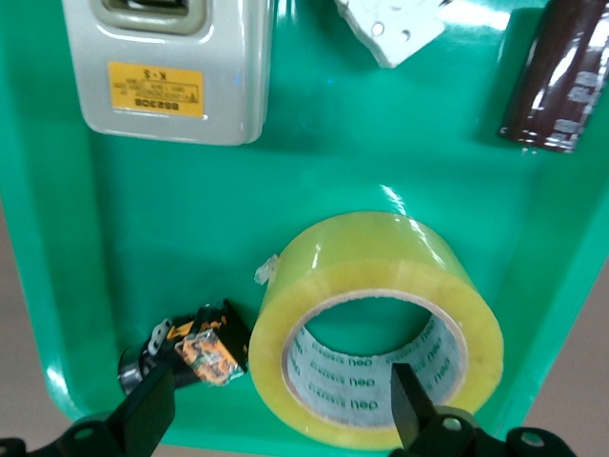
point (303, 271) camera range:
6.0 in.
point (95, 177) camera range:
7.1 in.
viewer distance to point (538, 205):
6.8 in.
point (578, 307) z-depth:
6.6 in.
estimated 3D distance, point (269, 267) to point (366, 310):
2.4 in.
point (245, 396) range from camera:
9.0 in.
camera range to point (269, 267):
7.6 in.
